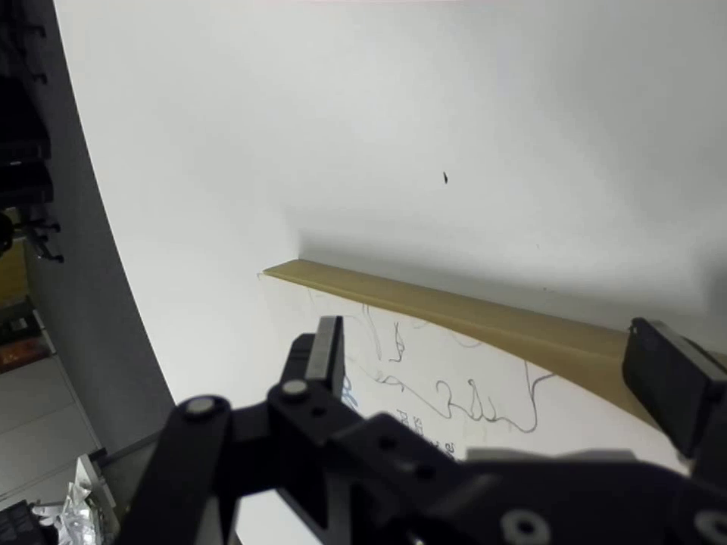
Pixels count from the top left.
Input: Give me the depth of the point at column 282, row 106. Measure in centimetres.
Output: 28.2 cm
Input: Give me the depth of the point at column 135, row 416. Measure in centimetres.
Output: 424.3 cm
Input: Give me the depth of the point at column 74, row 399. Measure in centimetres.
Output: 574.6 cm
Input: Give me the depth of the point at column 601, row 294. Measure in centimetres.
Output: 17.9 cm
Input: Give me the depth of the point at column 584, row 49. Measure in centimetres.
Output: 16.0 cm
